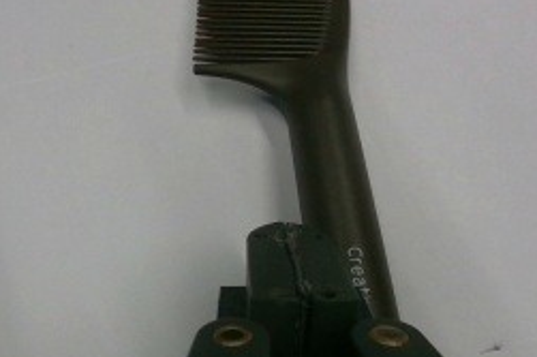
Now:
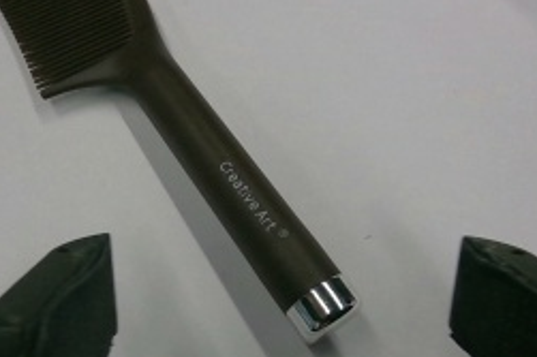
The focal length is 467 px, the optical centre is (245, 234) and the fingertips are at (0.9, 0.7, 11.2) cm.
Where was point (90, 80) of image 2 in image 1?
[252, 77]
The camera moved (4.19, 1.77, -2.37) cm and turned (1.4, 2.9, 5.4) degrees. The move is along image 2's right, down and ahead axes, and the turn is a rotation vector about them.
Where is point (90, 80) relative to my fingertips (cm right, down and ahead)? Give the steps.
Match in image 1: (252, 77)
Lens distortion: small
Without the rotation = (252, 77) rotated by (-1.4, -2.9, -5.4) degrees = (214, 91)
Parallax in x = 214 − 90 = 124 px
Pixels from centre = 214 − 245 = -31 px
Depth = (focal length × move right − pixels from centre × move ahead) ÷ parallax = (467 × 4.19 − (-31) × (-2.37)) ÷ 124 = (1956.73 − 73.47) ÷ 124 = 1883.26 ÷ 124 = 15.2 cm
Right of the camera = (x − centre x) × depth ÷ focal length = (90 − 245) × 15.2 ÷ 467 = -5.0 cm
Down from the camera = (y − centre y) × depth ÷ focal length = (80 − 234) × 15.2 ÷ 467 = -5.0 cm
Offset = (right, down, depth) − fingertips = (-5.0, -5.0, 15.2) − (0.9, 0.7, 11.2) = (-5.9, -5.7, 4.0) cm
Between the fingers? no
